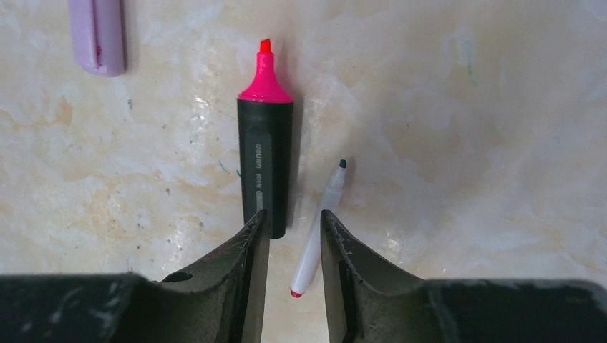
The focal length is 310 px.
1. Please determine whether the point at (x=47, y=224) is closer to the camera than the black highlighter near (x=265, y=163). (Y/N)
N.
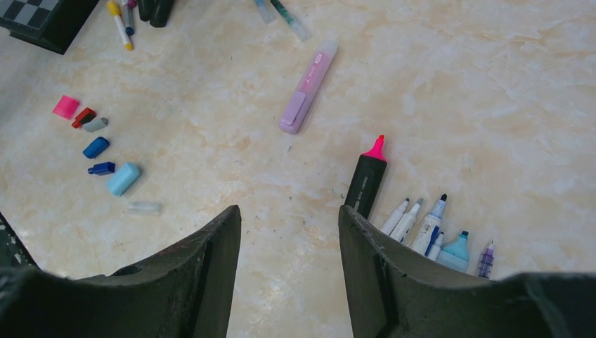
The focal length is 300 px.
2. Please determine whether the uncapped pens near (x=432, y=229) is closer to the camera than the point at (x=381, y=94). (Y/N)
Y.
